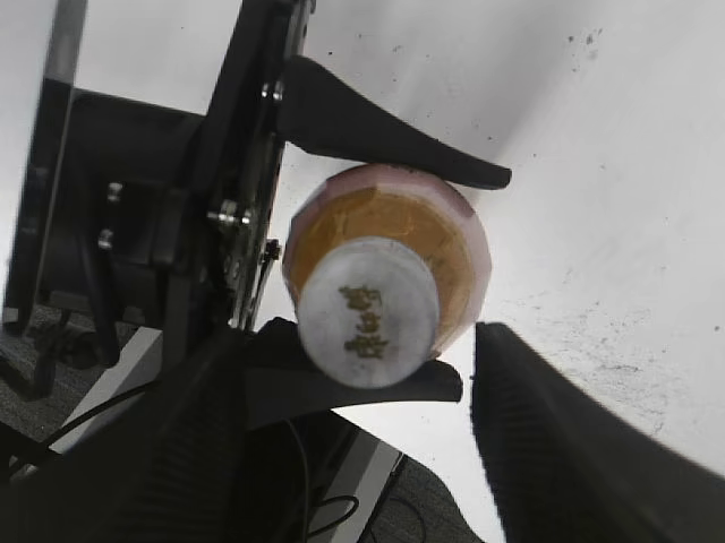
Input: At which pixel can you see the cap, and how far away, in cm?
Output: (365, 313), 11.0 centimeters
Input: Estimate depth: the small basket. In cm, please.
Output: not in view
